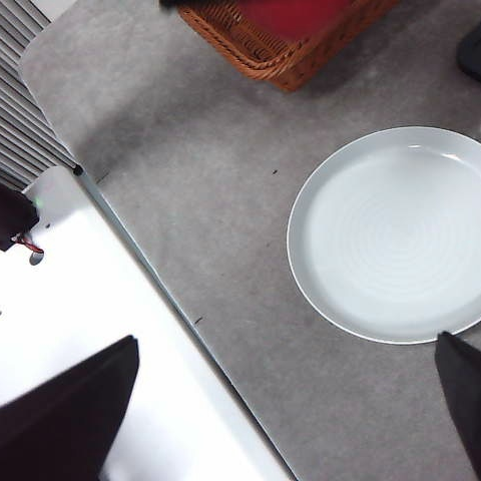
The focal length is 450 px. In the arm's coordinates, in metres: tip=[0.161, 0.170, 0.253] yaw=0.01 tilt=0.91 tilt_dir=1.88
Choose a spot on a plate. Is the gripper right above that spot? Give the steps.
Plate: at (410, 233)
Where the gripper would land: (404, 430)
Gap right in the image ~ 0.022 m
Gap up in the image ~ 0.146 m
Image right, in the arm's axes = (cos(yaw), sin(yaw)) = (cos(0.01), sin(0.01)) = (1.000, 0.010)
Image up, in the arm's axes = (-sin(yaw), cos(yaw)) = (-0.010, 1.000)
Move = gap right * image right + gap up * image up = 0.022 * (1.000, 0.010) + 0.146 * (-0.010, 1.000) = (0.021, 0.146) m
Goal = tip + move = (0.161, 0.170) + (0.021, 0.146) = (0.182, 0.316) m
Distance to move = sqrt(0.021**2 + 0.146**2) = 0.148 m
Lined up (within 0.02 m)? 0.148 >= 0.02, so no
